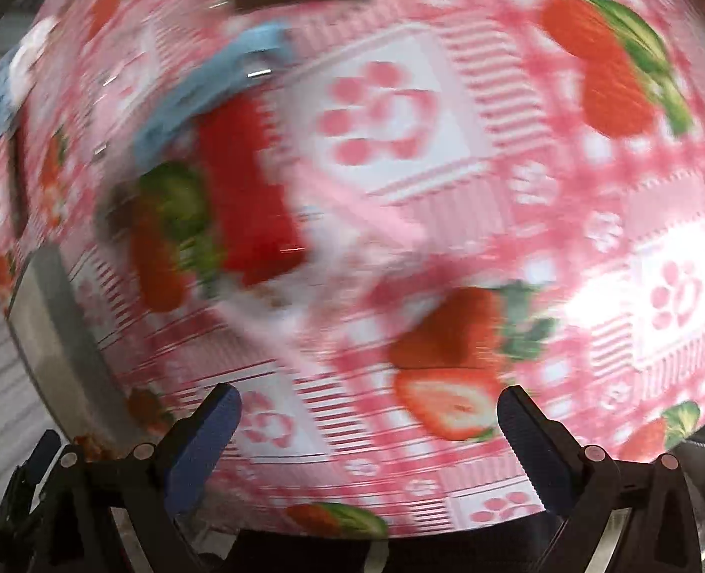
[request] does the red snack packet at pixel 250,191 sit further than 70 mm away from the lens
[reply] Yes.
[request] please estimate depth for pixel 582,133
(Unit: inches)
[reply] Its depth is about 2.6 in.
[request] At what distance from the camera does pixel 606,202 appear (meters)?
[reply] Estimated at 0.070 m.
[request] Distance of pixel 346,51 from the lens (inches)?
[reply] I'd say 2.8 in.
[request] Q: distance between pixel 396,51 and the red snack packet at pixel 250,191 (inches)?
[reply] The distance is about 2.5 in.
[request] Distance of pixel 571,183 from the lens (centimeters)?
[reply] Somewhere near 7.2 cm.
